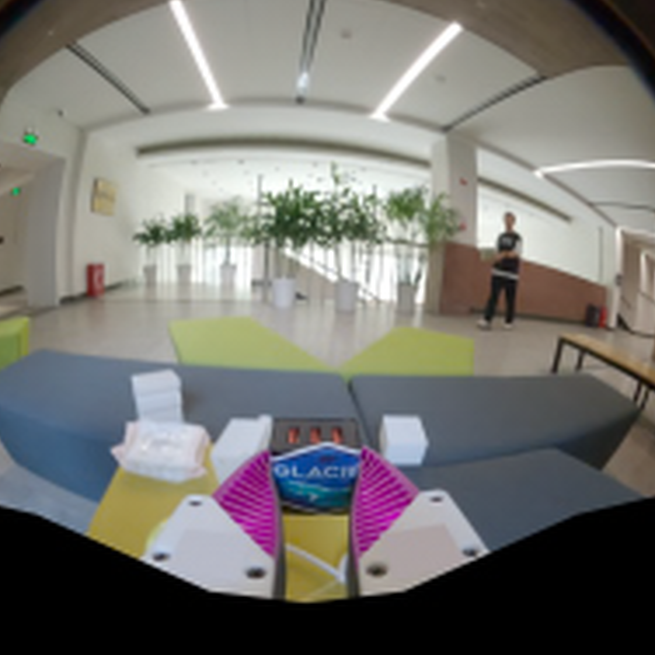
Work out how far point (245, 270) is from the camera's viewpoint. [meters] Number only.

5.60

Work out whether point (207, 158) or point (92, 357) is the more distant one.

point (207, 158)

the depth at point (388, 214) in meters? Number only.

4.01

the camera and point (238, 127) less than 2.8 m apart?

No.

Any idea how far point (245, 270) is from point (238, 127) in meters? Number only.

2.75

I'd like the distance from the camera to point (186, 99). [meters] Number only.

3.17

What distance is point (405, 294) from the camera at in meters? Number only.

4.32

